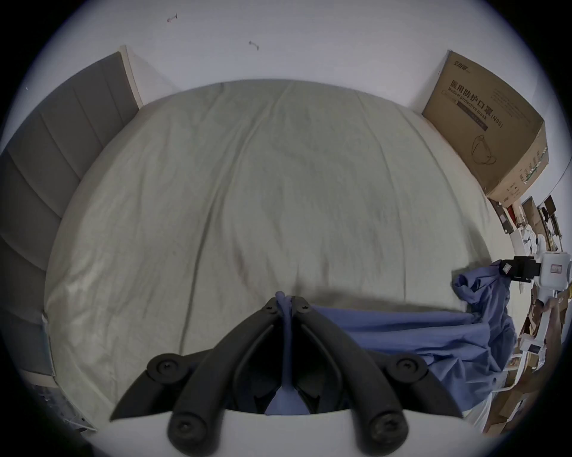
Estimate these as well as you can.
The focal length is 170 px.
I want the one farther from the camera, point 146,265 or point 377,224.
point 377,224
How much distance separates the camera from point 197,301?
15.9 cm
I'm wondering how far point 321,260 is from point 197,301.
14.8 cm
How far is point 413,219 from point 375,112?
43.4 cm
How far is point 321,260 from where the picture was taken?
19.1 cm
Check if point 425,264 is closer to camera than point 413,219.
yes
